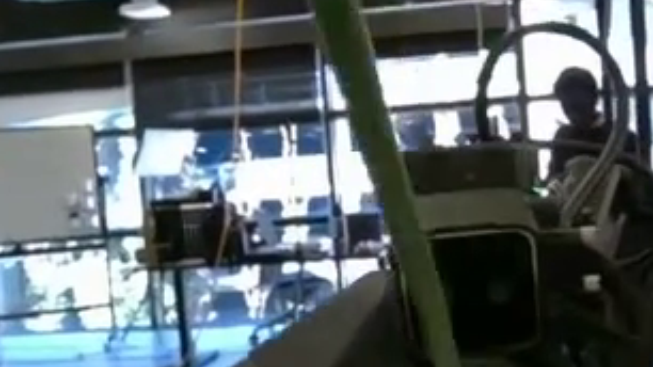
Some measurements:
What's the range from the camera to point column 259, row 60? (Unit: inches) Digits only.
200.0
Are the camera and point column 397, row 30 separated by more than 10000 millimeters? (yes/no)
no
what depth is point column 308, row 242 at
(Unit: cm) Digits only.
474.2
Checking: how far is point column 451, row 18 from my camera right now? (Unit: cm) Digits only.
482.4
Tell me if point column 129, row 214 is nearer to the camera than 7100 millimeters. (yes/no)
yes
